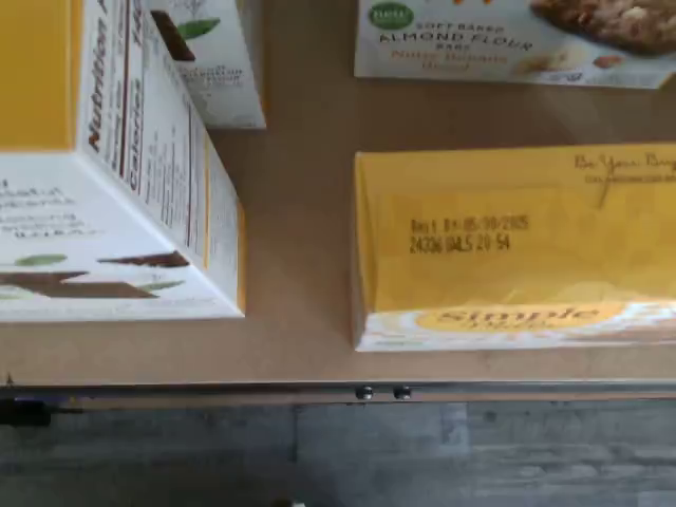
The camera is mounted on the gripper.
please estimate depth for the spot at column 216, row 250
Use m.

Roughly 0.226 m.

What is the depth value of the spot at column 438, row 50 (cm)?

Roughly 29.7 cm.

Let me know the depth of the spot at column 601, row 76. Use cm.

Roughly 31.7 cm.

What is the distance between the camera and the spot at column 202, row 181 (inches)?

Roughly 8.1 in.

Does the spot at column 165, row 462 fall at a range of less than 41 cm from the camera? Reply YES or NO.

NO.

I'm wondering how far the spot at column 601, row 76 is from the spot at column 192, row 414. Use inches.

Roughly 33.2 in.

